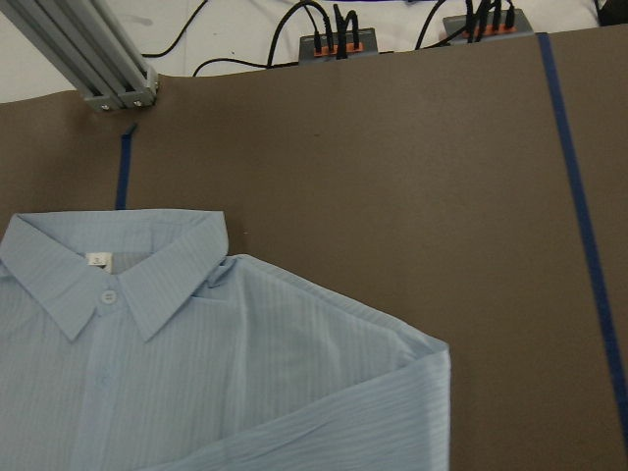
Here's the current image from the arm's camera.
Which is at a greater distance from the camera, point (520, 101) or point (366, 373)? Answer in a sentence. -> Between point (520, 101) and point (366, 373), the object deeper in the scene is point (520, 101).
Depth estimate for point (221, 104), please. Report lengths in metres. Round it. Answer in a sentence. -> The distance from the camera to point (221, 104) is 0.44m.
What's the camera's distance to point (547, 398), in metres? Round it. Answer in a sentence. -> The z-distance from the camera to point (547, 398) is 0.33m.
How far from the camera would you say point (5, 224) is, in metres? Round it. Answer in a sentence. -> The estimated depth of point (5, 224) from the camera is 0.43m.
Check whether the distance from the camera to point (356, 245) is below 0.3m. -> no
Estimate how far from the lens point (572, 366) is. Report lengths in metres. Round it. Answer in a sentence. -> The distance from the camera to point (572, 366) comes out to 0.34m.
